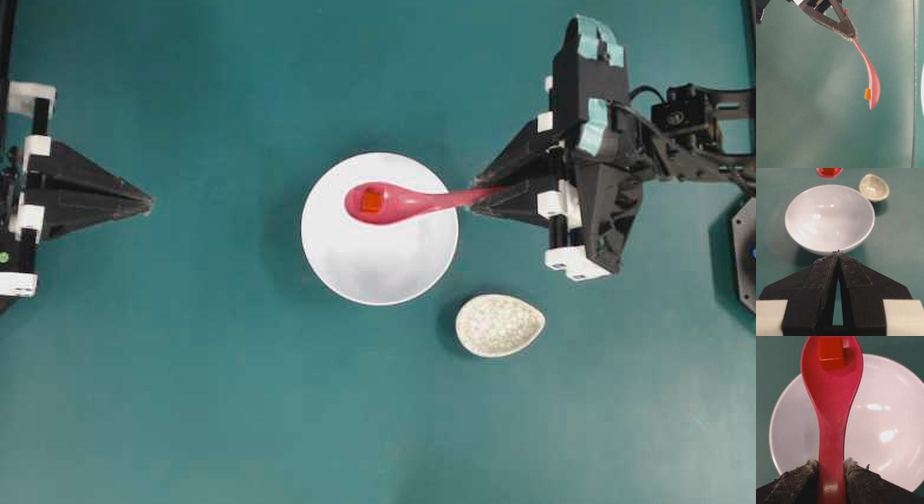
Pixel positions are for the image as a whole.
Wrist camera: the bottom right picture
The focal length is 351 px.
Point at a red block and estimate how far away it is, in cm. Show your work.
Pixel: (830, 350)
Edge pixels: (818, 355), (844, 352)
Apparent size = √((844 - 818)² + (355 - 352)²) = 26 px
True size ≈ 1.2 cm
Depth = focal length · true size / apparent size = 351 · 1.2 / 26 = 16.2 cm
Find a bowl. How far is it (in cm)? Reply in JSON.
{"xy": [902, 426], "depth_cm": 36.1}
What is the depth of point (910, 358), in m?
0.407
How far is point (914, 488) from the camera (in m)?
0.294
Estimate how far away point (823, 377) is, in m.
0.170
